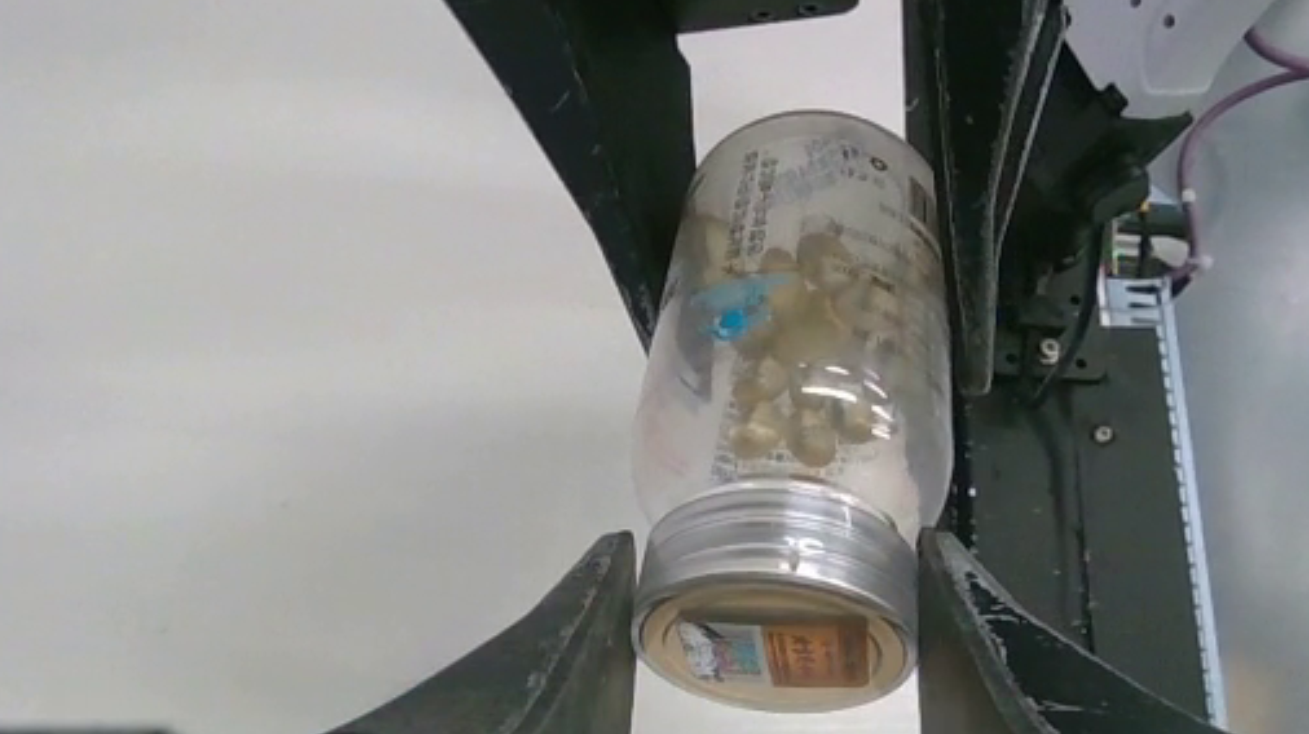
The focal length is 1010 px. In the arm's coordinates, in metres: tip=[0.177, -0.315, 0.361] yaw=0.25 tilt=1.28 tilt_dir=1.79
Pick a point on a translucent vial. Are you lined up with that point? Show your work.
Translucent vial: at (792, 427)
Going straight down, the gripper lands at: (785, 556)
Offset right in the picture ≈ 0.000 m
Offset up in the picture ≈ 0.015 m
Picture right, in the arm's axes = (cos(yaw), sin(yaw)) = (cos(0.25), sin(0.25)) = (0.969, 0.247)
Picture up, in the arm's axes = (-sin(yaw), cos(yaw)) = (-0.247, 0.969)
Move = offset right × picture right + offset up × picture up = 0.000 × (0.969, 0.247) + 0.015 × (-0.247, 0.969) = (-0.004, 0.015) m
Target = tip + move = (0.177, -0.315) + (-0.004, 0.015) = (0.173, -0.300) m
Length of the move = √((-0.004)² + 0.015²) = 0.016 m
Lined up (within 0.02 m)? 0.016 < 0.02, so yes
